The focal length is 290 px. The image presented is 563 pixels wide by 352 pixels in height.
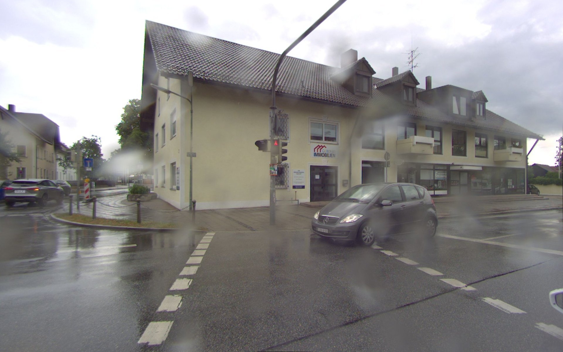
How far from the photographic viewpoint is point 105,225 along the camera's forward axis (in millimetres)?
9990

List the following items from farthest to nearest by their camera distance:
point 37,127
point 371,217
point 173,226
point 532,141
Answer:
point 37,127 → point 532,141 → point 173,226 → point 371,217

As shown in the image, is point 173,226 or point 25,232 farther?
point 25,232

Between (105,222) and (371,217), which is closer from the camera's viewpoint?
(371,217)

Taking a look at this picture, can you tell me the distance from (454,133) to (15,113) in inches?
2741

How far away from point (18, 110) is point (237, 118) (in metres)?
60.3

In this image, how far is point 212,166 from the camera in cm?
1460

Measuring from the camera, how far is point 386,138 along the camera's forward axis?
20.8 m

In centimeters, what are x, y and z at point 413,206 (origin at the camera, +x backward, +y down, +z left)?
(-808, 76, -365)

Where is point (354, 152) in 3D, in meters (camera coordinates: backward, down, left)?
(-19.25, -1.64, -4.69)

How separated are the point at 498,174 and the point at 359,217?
29221 millimetres

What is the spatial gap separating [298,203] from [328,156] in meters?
3.72

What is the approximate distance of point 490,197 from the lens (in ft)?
81.4

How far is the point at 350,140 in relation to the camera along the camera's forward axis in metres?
19.1

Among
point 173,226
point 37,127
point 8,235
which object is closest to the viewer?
point 173,226

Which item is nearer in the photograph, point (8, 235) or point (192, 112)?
point (192, 112)

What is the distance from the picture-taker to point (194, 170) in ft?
46.5

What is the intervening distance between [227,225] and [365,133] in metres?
11.4

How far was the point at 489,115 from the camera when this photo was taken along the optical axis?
3118 cm

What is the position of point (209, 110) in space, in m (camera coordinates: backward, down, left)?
(-14.55, -3.26, 3.73)

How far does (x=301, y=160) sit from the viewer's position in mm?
17195

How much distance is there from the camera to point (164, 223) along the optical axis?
991 cm

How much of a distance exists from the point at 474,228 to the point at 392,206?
14.3 ft
